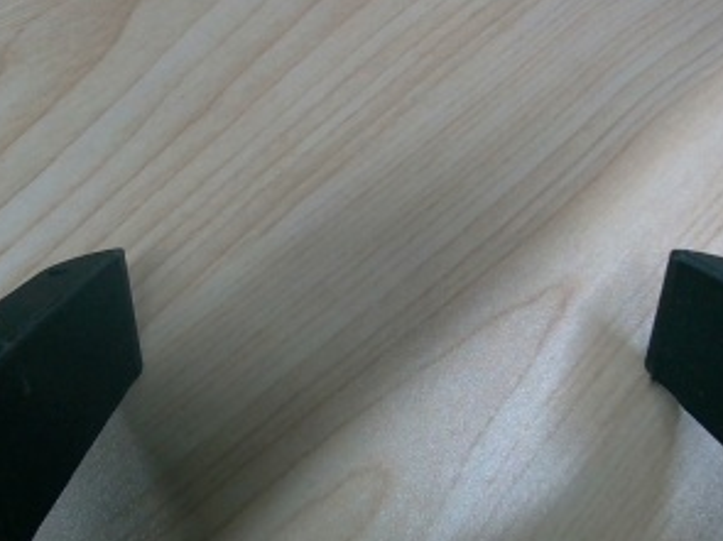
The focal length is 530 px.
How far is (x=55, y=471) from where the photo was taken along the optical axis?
2.69 inches

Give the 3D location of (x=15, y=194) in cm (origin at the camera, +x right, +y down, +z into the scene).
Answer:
(-8.3, -1.8, 12.4)

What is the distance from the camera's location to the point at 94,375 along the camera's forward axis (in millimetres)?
76

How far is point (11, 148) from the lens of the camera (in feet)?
0.426

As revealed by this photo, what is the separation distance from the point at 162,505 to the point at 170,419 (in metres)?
0.016

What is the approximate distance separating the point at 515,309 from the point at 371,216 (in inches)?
1.52

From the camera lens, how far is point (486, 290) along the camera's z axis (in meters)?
0.117

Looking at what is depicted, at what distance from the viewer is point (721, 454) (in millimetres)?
104

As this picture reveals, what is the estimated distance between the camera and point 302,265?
0.119 metres

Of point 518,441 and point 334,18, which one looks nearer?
point 518,441

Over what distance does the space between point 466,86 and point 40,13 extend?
12.3cm

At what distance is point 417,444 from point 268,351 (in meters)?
0.035

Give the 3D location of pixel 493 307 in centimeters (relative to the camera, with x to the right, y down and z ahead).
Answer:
(2.9, 0.8, 11.6)

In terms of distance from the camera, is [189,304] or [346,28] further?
[346,28]

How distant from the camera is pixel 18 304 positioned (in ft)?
0.228

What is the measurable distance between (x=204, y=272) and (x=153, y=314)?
0.014 meters

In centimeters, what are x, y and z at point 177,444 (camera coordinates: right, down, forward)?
(-3.6, 3.4, 10.2)

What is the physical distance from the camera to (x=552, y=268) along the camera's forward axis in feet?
0.394

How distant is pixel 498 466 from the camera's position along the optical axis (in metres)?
0.102

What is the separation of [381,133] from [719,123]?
0.088 meters

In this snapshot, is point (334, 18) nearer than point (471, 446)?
No
